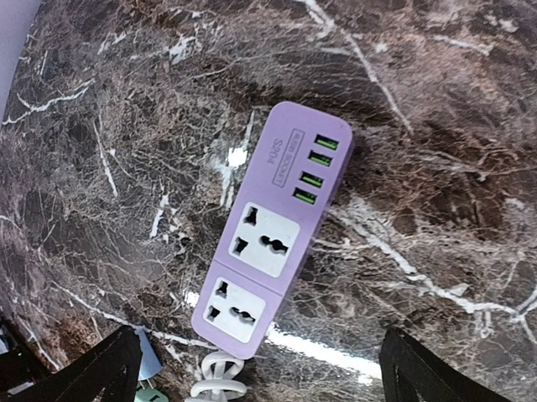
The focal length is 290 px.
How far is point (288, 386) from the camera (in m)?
0.188
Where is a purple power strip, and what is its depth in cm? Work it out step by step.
Position in the image: (300, 157)
Endpoints: (230, 213), (309, 246)
Apparent size = sqrt((309 - 230)**2 + (246 - 213)**2) = 86 px
Physical size ~ 4.9 cm
Distance from the camera = focal length * physical size / apparent size = 290 * 4.9 / 86 = 16.5 cm
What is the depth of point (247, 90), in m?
0.195
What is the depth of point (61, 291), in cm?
27.9
